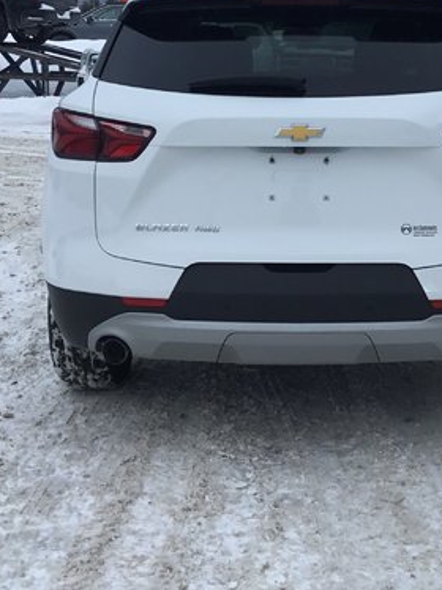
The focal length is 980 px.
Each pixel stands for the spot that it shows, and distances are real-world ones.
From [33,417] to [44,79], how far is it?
17.0 meters

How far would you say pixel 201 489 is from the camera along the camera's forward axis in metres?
3.62

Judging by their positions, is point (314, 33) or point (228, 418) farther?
point (228, 418)

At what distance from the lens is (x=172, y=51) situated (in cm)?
364

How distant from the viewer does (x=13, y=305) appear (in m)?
6.08

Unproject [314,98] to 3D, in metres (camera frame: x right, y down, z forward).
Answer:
(0.33, -0.70, 3.45)

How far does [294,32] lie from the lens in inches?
142

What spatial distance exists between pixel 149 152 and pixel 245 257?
51 centimetres

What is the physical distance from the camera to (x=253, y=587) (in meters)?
2.99

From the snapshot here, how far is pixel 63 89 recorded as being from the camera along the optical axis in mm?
22345

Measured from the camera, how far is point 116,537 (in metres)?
3.30

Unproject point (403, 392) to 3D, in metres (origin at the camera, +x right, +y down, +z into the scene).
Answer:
(0.84, 0.45, 4.52)

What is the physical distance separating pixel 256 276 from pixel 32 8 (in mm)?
17206

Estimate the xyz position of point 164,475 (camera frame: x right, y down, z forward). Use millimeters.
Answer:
(-202, 662, 3733)

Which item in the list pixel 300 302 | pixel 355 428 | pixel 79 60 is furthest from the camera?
pixel 79 60

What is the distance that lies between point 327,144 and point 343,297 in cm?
54

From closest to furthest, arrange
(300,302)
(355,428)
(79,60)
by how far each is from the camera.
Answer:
(300,302), (355,428), (79,60)

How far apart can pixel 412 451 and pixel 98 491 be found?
3.97 feet

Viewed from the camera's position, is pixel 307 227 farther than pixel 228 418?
No

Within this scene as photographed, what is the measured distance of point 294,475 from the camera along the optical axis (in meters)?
3.70

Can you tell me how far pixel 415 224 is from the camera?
3444 millimetres

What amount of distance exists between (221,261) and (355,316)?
51 cm

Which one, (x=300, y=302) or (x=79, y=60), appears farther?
(x=79, y=60)
